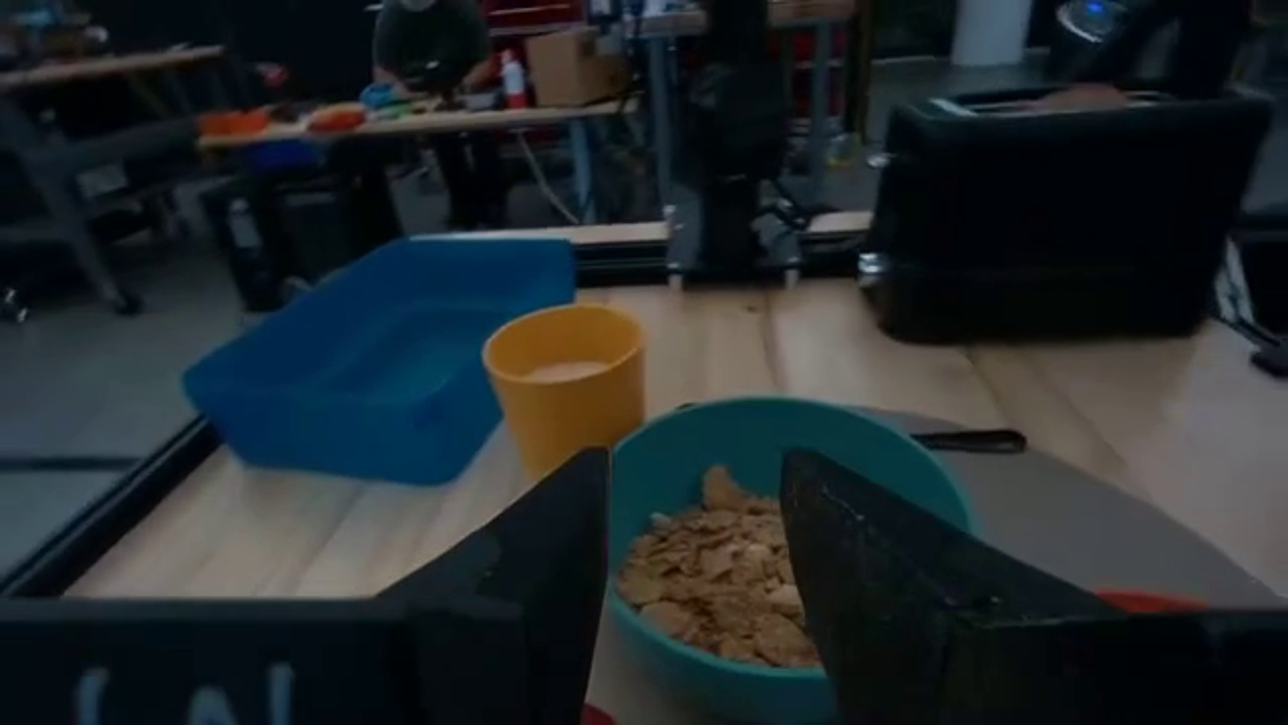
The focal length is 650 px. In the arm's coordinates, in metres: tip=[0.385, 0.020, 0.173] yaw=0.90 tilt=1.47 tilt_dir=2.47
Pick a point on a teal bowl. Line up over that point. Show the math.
Teal bowl: at (735, 431)
Where the gripper would land: below the image
Offset right in the image ≈ 0.024 m
Offset up in the image ≈ 0.185 m
Image right, in the arm's axes = (cos(yaw), sin(yaw)) = (cos(0.90), sin(0.90)) = (0.622, 0.783)
Image up, in the arm's axes = (-sin(yaw), cos(yaw)) = (-0.783, 0.622)
Move = offset right · image right + offset up · image up = 0.024 · (0.622, 0.783) + 0.185 · (-0.783, 0.622) = (-0.130, 0.134) m
Goal = tip + move = (0.385, 0.020) + (-0.130, 0.134) = (0.255, 0.154) m
Length of the move = √((-0.130)² + 0.134²) = 0.187 m
Lined up already (within 0.02 m)? 0.187 ≥ 0.02, so no
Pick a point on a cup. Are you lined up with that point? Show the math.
Cup: at (566, 353)
Where the gripper would land: below the image
Offset right in the image ≈ -0.060 m
Offset up in the image ≈ 0.229 m
Image right, in the arm's axes = (cos(yaw), sin(yaw)) = (cos(0.90), sin(0.90)) = (0.622, 0.783)
Image up, in the arm's axes = (-sin(yaw), cos(yaw)) = (-0.783, 0.622)
Move = offset right · image right + offset up · image up = -0.060 · (0.622, 0.783) + 0.229 · (-0.783, 0.622) = (-0.217, 0.095) m
Goal = tip + move = (0.385, 0.020) + (-0.217, 0.095) = (0.168, 0.115) m
Length of the move = √((-0.217)² + 0.095²) = 0.237 m
Lined up (within 0.02 m)? 0.237 ≥ 0.02, so no
